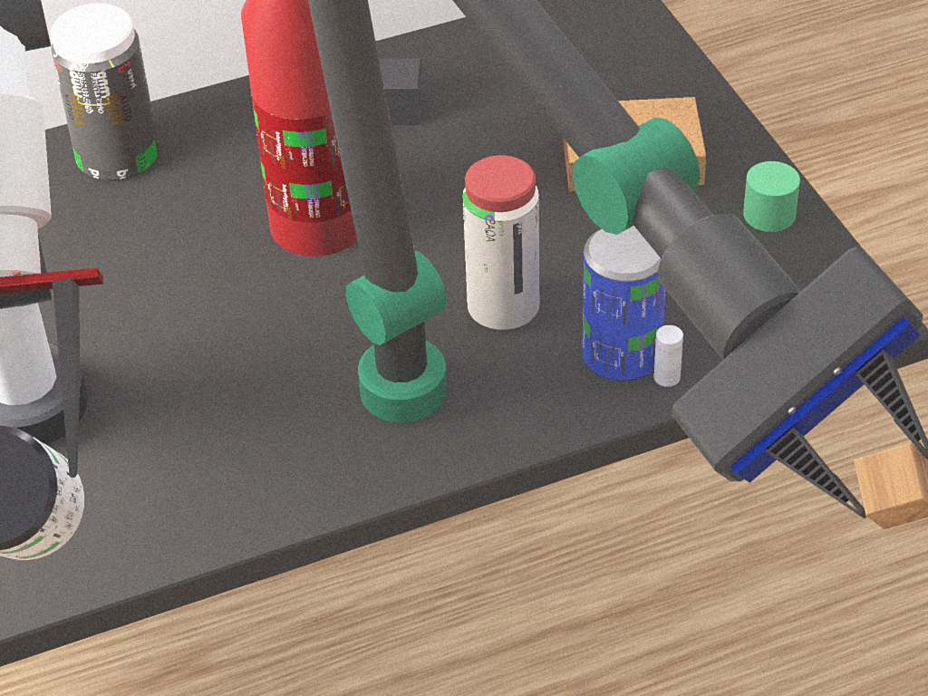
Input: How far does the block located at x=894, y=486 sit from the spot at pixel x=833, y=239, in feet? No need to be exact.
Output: 2
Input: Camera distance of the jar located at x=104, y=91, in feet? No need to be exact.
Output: 6
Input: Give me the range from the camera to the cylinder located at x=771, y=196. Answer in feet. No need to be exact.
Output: 6
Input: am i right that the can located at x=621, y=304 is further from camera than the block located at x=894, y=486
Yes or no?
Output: yes
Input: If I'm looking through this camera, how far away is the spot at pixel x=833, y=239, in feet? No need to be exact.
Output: 6
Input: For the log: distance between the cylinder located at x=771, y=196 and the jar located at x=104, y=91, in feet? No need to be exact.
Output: 2
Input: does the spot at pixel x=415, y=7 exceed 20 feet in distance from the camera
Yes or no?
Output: no
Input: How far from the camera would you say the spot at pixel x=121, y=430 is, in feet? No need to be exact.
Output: 5
